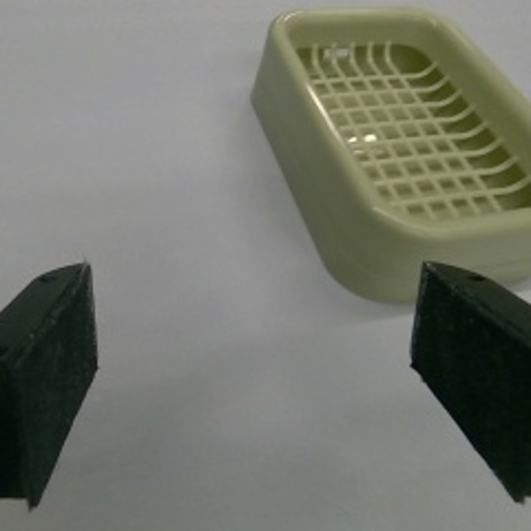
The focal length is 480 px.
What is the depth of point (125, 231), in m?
0.163
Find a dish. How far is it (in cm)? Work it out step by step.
Location: (421, 155)
Opposite edges: (270, 27), (520, 277)
Size in pixels = √((520 − 270)² + (277 − 27)²) = 354 px
Real size ≈ 12.8 cm
Depth = focal length × real size / size in pixels = 480 × 12.8 / 354 = 17.4 cm
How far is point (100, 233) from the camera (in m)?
0.162
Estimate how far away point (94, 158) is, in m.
0.182
